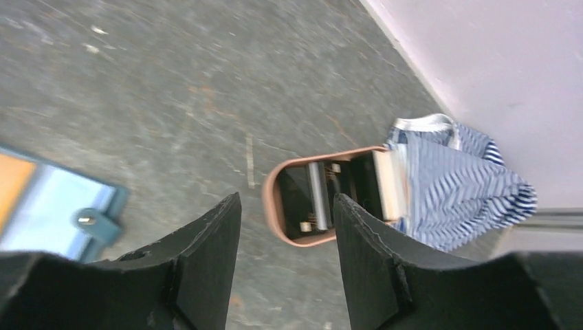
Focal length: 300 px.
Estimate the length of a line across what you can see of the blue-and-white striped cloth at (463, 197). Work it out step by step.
Physical size ≈ 18.8 cm
Opposite edges: (457, 123), (468, 241)
Size in pixels = √((468 − 457)² + (241 − 123)²) = 119 px
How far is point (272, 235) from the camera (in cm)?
37.1
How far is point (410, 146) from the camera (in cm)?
42.2
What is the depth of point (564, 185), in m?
0.462
